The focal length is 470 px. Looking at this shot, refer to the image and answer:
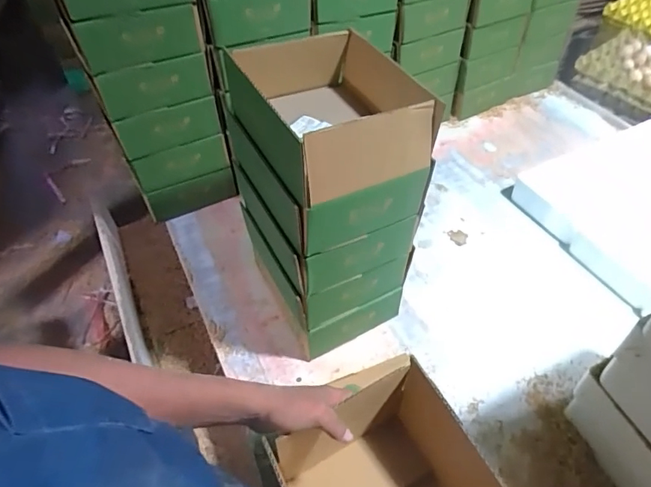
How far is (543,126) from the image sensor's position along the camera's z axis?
1244 millimetres

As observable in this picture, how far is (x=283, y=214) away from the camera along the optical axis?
0.614 metres

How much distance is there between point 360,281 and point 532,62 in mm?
921

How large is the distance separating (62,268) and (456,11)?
1675 mm

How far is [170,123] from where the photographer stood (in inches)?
34.40

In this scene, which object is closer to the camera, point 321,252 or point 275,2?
point 321,252

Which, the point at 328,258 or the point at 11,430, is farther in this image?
the point at 328,258

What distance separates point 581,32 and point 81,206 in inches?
85.43

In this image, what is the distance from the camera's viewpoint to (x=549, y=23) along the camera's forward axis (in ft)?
3.906

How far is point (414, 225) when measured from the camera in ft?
2.309

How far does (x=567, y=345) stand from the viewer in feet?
2.656

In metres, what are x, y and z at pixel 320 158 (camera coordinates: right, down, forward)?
(-0.004, -0.096, 0.527)

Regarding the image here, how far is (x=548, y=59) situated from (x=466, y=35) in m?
0.307

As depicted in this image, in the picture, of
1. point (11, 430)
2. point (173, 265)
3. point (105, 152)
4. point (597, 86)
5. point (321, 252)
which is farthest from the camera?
point (105, 152)

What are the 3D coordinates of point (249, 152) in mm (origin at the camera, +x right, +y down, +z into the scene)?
(-104, -128, 662)

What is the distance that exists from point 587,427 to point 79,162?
2319 mm

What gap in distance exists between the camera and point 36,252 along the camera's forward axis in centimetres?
196.8

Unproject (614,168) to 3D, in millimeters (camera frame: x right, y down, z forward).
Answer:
(681, -176, 1049)

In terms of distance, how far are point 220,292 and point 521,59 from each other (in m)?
0.995

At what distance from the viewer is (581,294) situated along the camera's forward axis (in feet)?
2.873

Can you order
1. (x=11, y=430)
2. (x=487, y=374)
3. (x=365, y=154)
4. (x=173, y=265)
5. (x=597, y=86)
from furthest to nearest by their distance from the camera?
(x=597, y=86) → (x=173, y=265) → (x=487, y=374) → (x=365, y=154) → (x=11, y=430)

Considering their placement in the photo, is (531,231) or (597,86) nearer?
(531,231)

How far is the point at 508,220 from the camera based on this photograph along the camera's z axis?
1.022 metres
